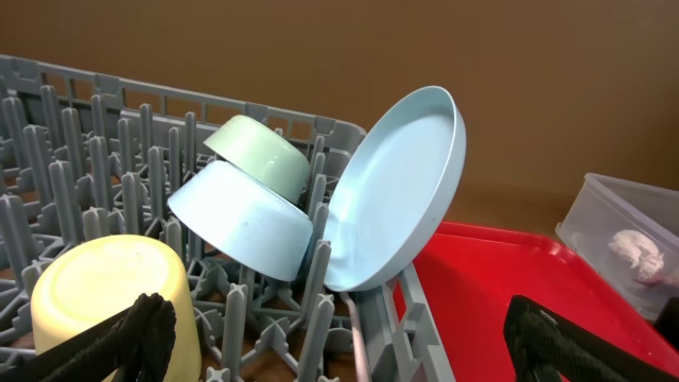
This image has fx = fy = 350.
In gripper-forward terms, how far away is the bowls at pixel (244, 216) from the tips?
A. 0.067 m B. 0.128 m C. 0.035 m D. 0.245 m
B.
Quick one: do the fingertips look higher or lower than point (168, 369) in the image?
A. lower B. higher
B.
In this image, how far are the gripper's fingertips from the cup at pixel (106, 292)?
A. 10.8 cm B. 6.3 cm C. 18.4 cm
A.
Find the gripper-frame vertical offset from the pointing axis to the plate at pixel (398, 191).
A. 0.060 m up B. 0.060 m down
B.
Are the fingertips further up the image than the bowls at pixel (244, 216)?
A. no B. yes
A.
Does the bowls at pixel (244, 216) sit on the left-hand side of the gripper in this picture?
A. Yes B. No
A.
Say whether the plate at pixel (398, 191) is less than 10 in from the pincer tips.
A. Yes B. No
A.
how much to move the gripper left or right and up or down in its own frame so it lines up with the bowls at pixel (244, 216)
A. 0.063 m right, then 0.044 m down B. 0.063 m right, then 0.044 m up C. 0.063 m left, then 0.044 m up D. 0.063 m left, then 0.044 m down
D.
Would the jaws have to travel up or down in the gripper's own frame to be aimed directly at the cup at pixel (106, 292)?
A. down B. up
A.
